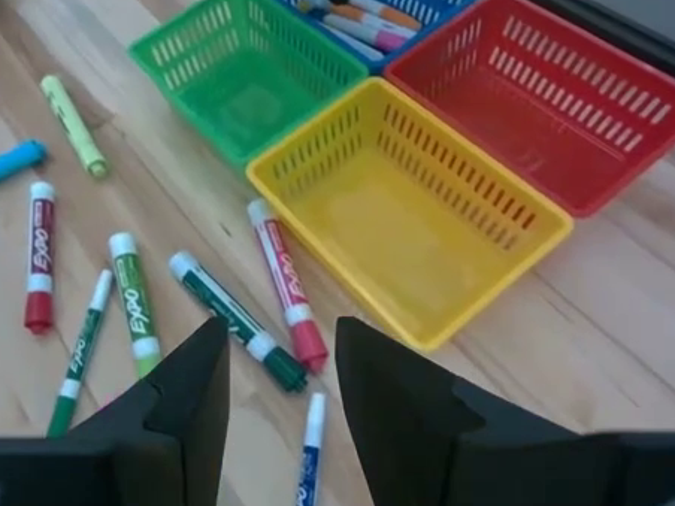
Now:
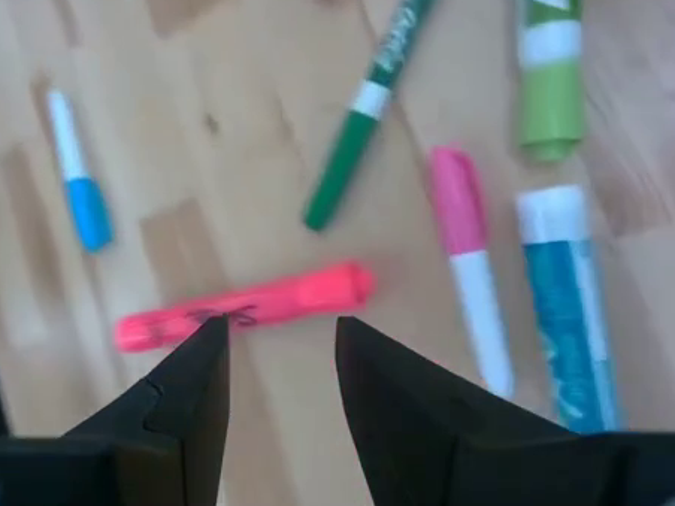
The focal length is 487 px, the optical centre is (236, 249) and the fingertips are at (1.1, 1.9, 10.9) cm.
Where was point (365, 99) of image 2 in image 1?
[66, 388]
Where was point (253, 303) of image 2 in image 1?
out of view
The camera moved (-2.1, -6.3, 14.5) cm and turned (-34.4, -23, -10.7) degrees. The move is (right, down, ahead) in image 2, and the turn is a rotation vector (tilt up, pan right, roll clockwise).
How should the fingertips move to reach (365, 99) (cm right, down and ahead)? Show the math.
In image 1: (66, 388)
Lens distortion: small
Without the rotation = (66, 388) rotated by (34.4, 23, 10.7) degrees = (277, 69)
Parallax in x = 277 − 365 = -88 px
Pixels from centre = 277 − 236 = 41 px
Depth = (focal length × move right − pixels from centre × move ahead) / parallax = (487 × (-2.1) − 41 × 14.5) / (-88) = (-1022.7 − 594.5) / (-88) = -1617.2 / (-88) = 18.4 cm
Right of the camera = (x − centre x) × depth / focal length = (365 − 236) × 18.4 / 487 = 4.9 cm
Down from the camera = (y − centre y) × depth / focal length = (99 − 249) × 18.4 / 487 = -5.7 cm
Offset = (right, down, depth) − fingertips = (4.9, -5.7, 18.4) − (1.1, 1.9, 10.9) = (3.8, -7.6, 7.5) cm
Between the fingers? no
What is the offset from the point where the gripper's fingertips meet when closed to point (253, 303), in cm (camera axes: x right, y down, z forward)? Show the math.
In image 1: out of view, so can't triangulate
Depth by eye ≈ 19.5 cm
Right of the camera = (x − centre x) × depth / focal length = (253 − 236) × 19.5 / 487 = 0.7 cm
Down from the camera = (y − centre y) × depth / focal length = (303 − 249) × 19.5 / 487 = 2.2 cm
Offset = (right, down, depth) − fingertips = (0.7, 2.2, 19.5) − (1.1, 1.9, 10.9) = (-0.4, 0.3, 8.6) cm
Between the fingers? no
